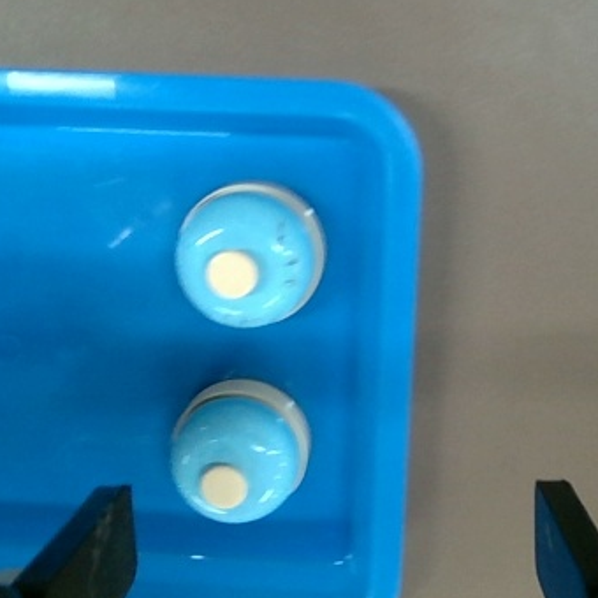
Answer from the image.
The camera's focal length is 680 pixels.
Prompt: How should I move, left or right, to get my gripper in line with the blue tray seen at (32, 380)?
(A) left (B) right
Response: A

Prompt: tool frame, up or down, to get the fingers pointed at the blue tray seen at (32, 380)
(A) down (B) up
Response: A

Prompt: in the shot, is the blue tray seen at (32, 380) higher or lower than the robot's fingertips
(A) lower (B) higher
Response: B

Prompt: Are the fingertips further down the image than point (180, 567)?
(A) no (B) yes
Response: A

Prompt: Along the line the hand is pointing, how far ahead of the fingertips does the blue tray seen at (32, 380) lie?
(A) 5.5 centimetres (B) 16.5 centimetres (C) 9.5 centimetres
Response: B

